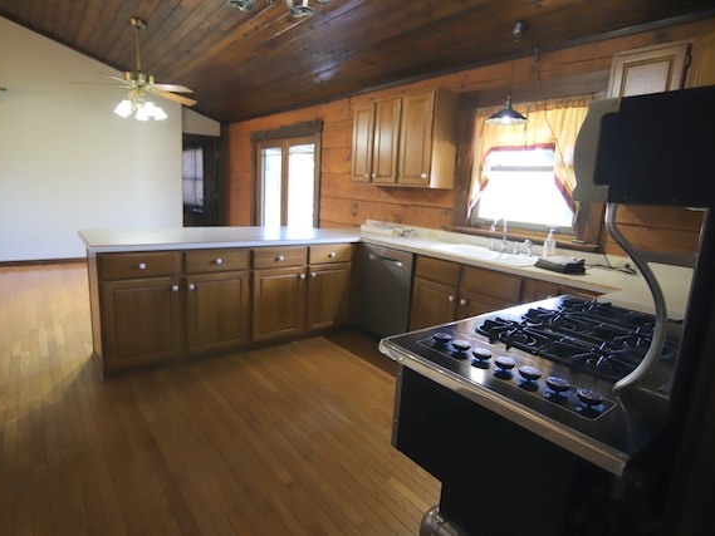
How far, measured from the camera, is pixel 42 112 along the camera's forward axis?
5493mm

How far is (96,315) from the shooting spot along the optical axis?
109 inches

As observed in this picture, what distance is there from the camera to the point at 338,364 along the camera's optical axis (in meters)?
3.14

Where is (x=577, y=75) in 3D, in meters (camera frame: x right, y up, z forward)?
(1.41, 1.23, 2.78)

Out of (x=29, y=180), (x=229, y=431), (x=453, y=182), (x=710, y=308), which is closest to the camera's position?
(x=710, y=308)

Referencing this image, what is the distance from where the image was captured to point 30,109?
541 centimetres

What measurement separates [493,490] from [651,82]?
2.17m

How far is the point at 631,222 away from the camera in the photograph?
2.57 metres

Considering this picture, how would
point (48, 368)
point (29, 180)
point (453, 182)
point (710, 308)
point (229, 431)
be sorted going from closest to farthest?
point (710, 308), point (229, 431), point (48, 368), point (453, 182), point (29, 180)

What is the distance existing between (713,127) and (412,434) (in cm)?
97

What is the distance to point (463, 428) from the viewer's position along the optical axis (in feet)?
3.52

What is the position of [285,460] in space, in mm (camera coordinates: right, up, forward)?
(-344, -921, 2059)

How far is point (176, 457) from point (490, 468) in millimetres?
1598

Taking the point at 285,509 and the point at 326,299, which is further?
the point at 326,299

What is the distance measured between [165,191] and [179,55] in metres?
2.38

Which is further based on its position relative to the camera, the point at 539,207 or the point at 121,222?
the point at 121,222

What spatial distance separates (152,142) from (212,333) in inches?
178

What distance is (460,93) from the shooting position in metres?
3.43

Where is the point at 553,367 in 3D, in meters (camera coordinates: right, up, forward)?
(0.49, -0.25, 1.08)

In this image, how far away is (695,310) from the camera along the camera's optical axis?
821mm

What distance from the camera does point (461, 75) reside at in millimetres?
3452

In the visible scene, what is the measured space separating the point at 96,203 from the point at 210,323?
13.8 ft

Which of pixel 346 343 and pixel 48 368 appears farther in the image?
pixel 346 343
